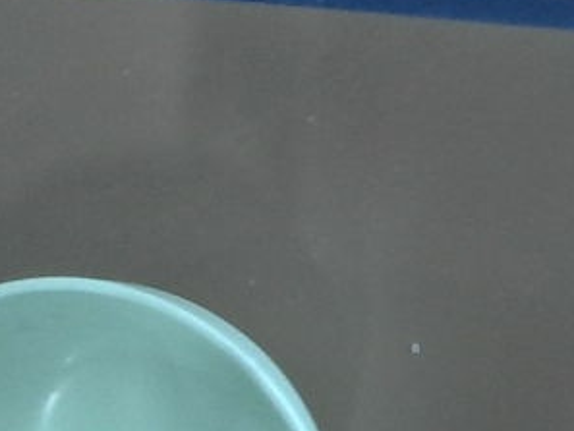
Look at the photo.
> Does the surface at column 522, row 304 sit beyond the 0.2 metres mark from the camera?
Yes
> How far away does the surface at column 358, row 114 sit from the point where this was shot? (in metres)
0.261 metres
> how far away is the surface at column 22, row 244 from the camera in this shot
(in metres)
0.290 metres
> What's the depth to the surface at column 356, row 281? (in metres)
0.266 metres
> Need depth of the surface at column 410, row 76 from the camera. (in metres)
0.257 metres
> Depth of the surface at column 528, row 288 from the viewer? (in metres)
0.255 metres
